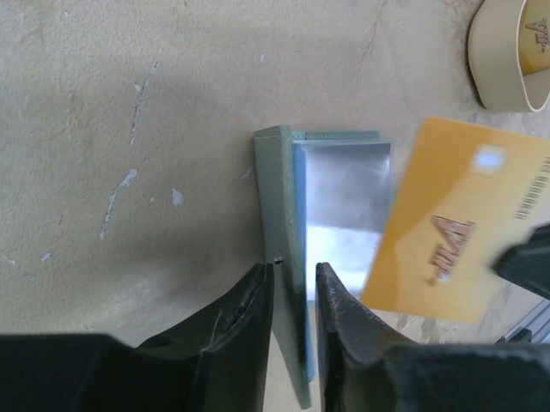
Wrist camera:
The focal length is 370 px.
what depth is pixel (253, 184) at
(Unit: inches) 7.6 inches
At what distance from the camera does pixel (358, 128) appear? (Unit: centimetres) 23.3 centimetres
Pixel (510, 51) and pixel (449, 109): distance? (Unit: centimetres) 5.9 centimetres
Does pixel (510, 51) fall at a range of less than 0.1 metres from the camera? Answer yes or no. no
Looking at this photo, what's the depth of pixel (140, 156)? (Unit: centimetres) 15.9 centimetres
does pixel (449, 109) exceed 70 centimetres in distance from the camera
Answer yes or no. no
